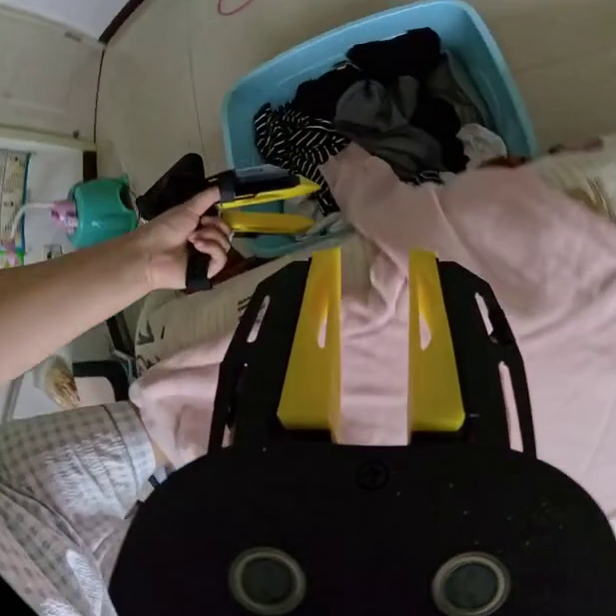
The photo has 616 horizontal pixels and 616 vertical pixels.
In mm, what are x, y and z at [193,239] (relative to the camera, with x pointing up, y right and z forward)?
(67, -123, 283)

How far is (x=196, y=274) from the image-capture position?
287mm

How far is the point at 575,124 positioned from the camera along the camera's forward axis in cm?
33.0

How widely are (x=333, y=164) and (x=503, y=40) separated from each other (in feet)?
1.834

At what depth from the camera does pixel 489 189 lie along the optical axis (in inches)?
6.86

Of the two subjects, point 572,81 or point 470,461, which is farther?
point 572,81

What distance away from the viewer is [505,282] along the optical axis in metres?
0.163

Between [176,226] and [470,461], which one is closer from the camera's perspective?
[470,461]

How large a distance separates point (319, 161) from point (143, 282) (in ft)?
1.245

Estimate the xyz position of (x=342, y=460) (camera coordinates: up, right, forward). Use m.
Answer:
(-0.031, 0.006, 0.053)

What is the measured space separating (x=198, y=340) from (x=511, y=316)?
0.313m

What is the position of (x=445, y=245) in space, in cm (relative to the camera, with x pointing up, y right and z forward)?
(4.5, 10.0, 18.5)

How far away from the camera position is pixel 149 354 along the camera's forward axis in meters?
0.372

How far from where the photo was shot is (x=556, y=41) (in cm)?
27.9

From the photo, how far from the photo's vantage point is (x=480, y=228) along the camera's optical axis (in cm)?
17.3

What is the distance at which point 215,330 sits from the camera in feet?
1.050

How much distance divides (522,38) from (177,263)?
33.99 inches

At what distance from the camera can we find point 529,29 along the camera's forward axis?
0.993 ft

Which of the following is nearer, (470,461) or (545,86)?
(470,461)

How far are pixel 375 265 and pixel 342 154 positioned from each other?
347 millimetres
